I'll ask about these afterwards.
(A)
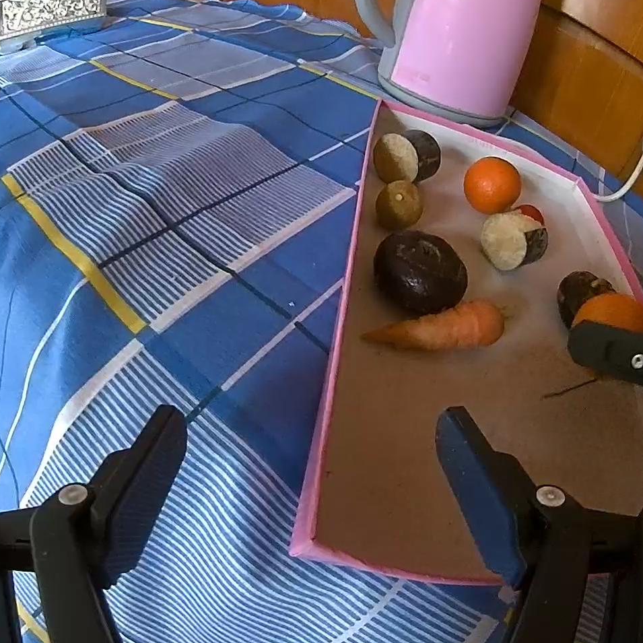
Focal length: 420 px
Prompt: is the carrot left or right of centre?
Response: right

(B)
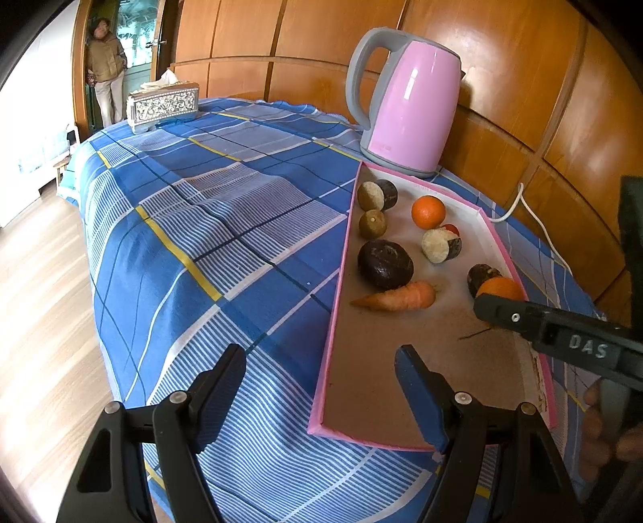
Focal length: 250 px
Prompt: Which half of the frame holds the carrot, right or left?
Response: right

